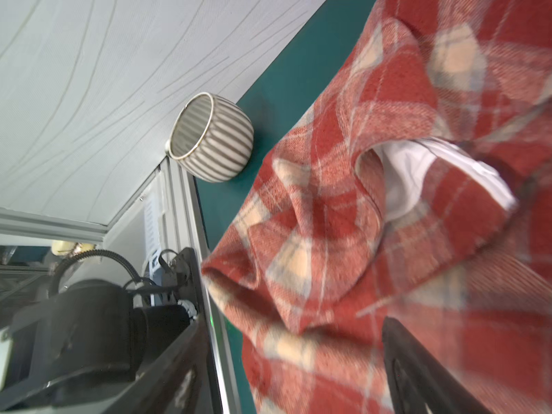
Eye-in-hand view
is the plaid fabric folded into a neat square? No, it's crumpled.
Who is nearer to the camera, the spot at (469, 90) or the spot at (224, 373)? spot at (469, 90)
18 inches: is the spot at (292, 249) farther than that from the camera? Return a boolean. False
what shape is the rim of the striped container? Its rim is round.
Tell me how far it is between the spot at (394, 314) and the spot @ (418, 251). Answer in inches. 1.8
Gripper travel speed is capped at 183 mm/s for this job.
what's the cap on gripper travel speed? The cap is 183 mm/s.
The spot @ (418, 251) closer than the ribbed grey-and-cream bowl @ (214, 143)? Return a boolean. True
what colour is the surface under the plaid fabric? The fabric is on a dark green surface.
